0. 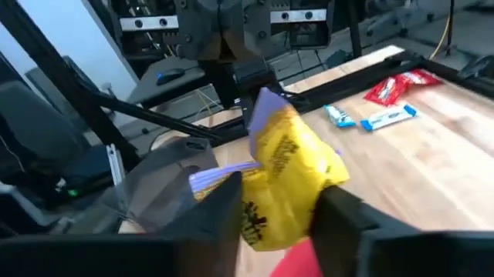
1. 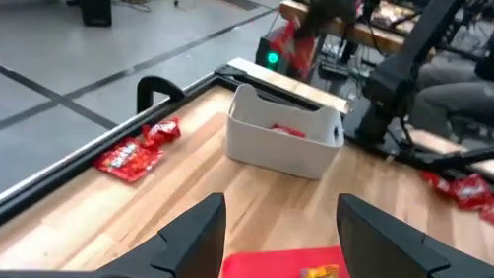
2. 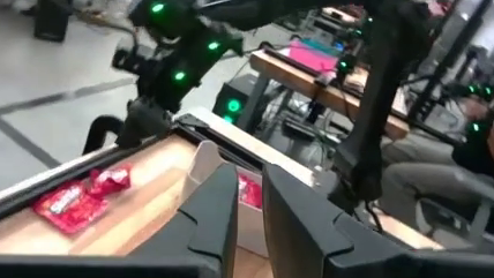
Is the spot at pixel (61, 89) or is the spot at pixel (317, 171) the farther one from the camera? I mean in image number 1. spot at pixel (61, 89)
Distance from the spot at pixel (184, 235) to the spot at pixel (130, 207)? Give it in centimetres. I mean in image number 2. 52.7
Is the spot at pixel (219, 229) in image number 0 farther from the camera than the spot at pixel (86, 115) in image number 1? no
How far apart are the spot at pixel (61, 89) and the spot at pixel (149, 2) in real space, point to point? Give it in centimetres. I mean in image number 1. 220.7
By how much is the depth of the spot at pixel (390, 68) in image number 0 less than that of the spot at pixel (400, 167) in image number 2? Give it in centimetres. 129.2
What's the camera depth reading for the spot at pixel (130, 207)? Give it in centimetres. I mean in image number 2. 55.7
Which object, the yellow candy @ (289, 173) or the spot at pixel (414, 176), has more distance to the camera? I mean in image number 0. spot at pixel (414, 176)
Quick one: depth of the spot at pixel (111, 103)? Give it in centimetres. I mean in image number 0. 54.1
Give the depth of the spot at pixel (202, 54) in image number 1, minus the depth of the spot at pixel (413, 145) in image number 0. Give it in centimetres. 265.3
